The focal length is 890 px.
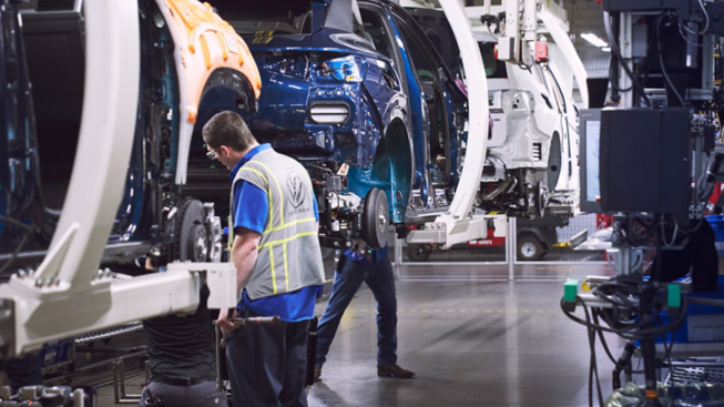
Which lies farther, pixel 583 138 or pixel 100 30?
pixel 583 138

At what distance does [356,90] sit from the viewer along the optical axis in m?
5.04

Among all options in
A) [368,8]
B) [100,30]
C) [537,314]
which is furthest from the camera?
[537,314]

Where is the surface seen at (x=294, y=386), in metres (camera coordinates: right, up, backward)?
(-0.32, -0.87, -4.22)

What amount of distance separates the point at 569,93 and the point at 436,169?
537 centimetres

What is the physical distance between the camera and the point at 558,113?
1028cm

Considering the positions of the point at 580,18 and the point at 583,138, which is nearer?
the point at 583,138

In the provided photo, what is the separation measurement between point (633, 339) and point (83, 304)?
88.8 inches

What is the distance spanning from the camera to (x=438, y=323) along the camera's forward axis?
1026 centimetres

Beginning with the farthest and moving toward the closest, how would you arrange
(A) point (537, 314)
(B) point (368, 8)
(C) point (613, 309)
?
(A) point (537, 314) → (B) point (368, 8) → (C) point (613, 309)

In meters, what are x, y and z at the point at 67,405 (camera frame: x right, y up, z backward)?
(-0.80, -0.55, -2.43)

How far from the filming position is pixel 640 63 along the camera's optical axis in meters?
4.07

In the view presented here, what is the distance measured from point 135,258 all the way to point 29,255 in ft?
1.92

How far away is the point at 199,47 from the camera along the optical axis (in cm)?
317

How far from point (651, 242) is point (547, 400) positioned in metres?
2.47

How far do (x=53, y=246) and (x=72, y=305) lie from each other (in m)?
0.16

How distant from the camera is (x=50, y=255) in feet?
7.33

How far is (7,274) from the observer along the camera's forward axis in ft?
7.74

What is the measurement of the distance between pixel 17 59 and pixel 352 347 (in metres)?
6.58

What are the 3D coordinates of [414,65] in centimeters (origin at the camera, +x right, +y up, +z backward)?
(38, 100, -646)

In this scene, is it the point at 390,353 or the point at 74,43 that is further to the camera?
the point at 390,353

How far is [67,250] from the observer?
2263 millimetres

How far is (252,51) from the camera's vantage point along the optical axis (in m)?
4.97
